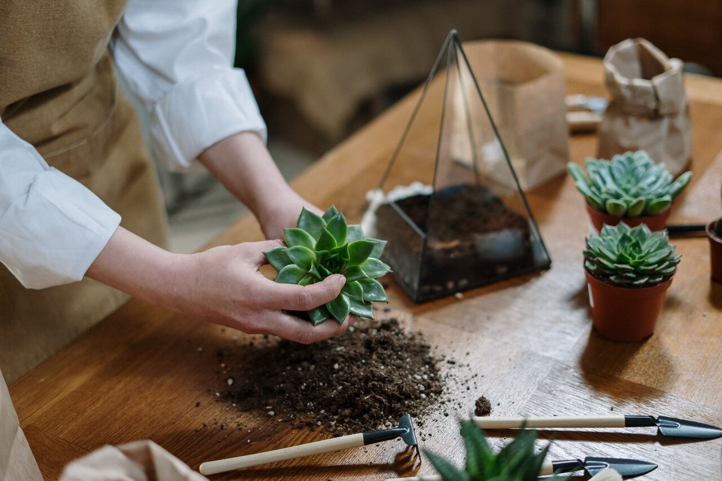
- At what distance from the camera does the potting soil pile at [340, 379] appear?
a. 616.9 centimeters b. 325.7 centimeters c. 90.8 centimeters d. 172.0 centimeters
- c. 90.8 centimeters
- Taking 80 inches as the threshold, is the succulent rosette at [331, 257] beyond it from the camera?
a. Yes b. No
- b. No
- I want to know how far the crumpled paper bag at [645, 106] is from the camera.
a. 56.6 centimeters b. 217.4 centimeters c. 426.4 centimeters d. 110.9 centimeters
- d. 110.9 centimeters
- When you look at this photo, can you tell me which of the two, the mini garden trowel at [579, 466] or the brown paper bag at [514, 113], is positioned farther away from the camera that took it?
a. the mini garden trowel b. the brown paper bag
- b. the brown paper bag
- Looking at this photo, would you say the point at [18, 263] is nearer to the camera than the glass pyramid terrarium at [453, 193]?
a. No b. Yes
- b. Yes
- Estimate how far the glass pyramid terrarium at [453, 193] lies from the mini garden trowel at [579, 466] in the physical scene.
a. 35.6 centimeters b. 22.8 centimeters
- a. 35.6 centimeters
